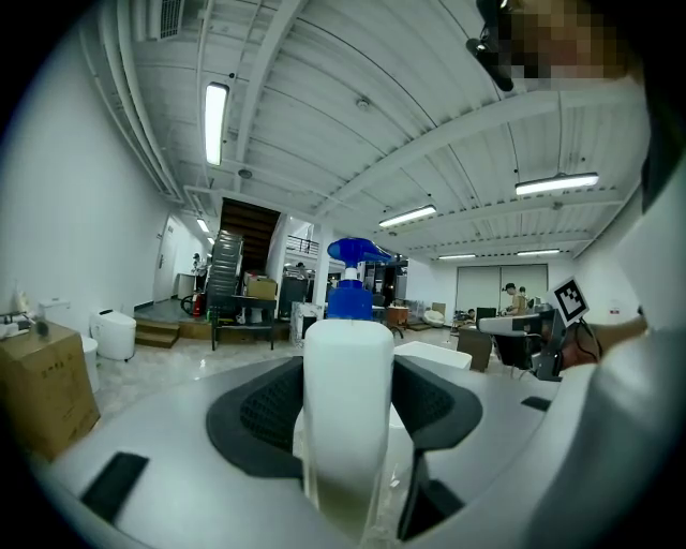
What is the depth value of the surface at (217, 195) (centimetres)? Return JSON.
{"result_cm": 253}
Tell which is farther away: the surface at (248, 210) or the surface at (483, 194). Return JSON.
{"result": "surface at (248, 210)"}
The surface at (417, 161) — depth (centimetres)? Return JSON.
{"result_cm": 182}
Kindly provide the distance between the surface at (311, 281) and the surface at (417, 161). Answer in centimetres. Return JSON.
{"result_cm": 344}
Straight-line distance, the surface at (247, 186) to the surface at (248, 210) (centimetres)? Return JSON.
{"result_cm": 71}
